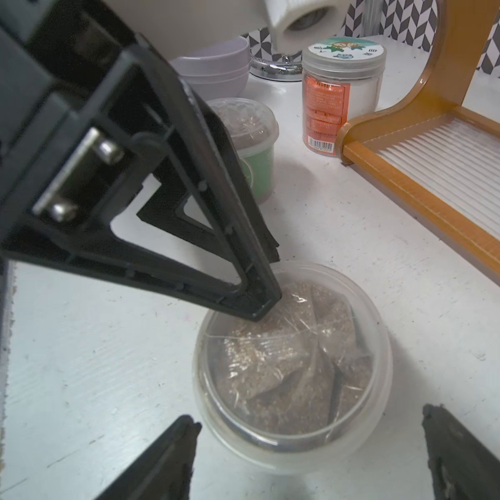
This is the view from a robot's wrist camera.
**Question:** How far laterally do the gripper fingers have to travel to be aligned with the cup at (288,368)?
**Answer:** 5 mm to the left

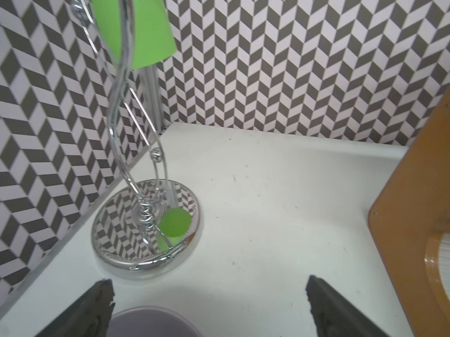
**Question:** How far laterally do the gripper fingers have to travel to be aligned with the grey-purple bowl at (149,322)?
**Answer:** 39 mm to the left

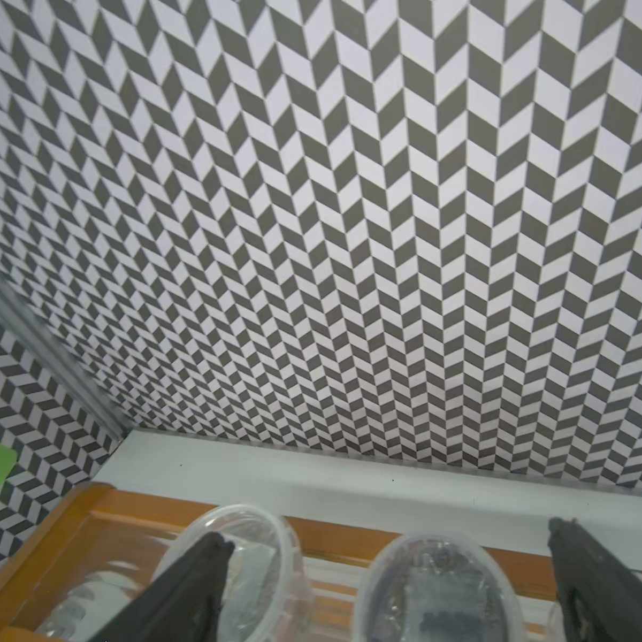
**Question:** How far laterally do the gripper fingers have to travel to be aligned with the purple container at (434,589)?
**Answer:** 27 mm to the right

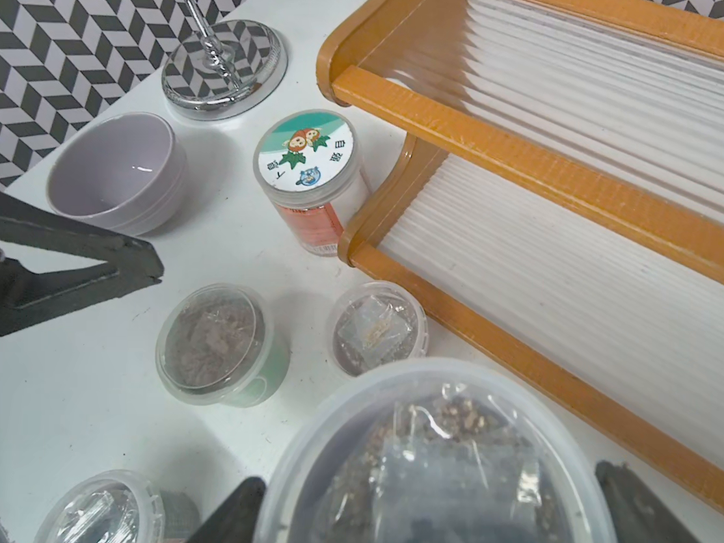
**Question:** How far laterally do the gripper fingers have to travel to be aligned with the seed container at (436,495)?
**Answer:** 2 mm to the right

